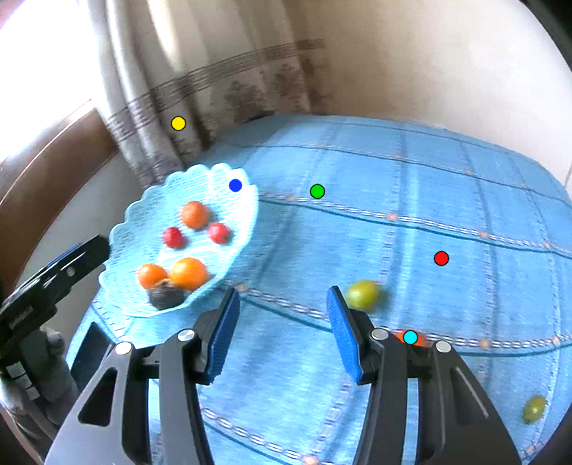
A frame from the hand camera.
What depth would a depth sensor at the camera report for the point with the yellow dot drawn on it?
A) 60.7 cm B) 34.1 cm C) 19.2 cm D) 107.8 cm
B) 34.1 cm
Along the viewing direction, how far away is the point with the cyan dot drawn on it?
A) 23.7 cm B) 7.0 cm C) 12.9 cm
C) 12.9 cm
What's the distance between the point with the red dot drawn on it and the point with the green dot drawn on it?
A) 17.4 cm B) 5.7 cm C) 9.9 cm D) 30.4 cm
A) 17.4 cm
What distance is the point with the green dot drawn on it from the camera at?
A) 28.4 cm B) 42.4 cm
A) 28.4 cm
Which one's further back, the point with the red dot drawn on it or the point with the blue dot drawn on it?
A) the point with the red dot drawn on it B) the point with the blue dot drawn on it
B) the point with the blue dot drawn on it
